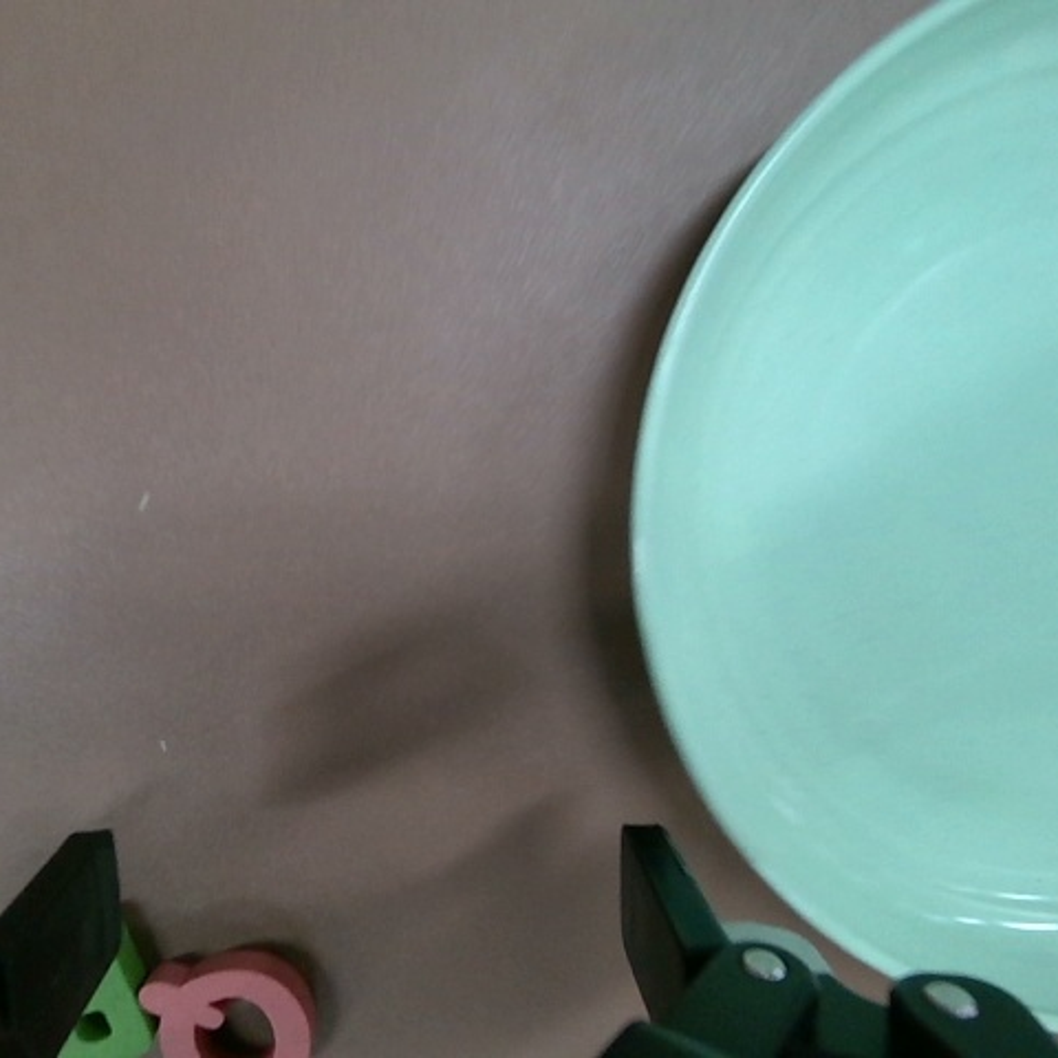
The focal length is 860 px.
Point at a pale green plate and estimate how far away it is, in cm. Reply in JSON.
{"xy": [878, 519], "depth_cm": 17.1}
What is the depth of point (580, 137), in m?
0.168
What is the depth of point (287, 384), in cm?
17.4
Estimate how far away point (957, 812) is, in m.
0.175
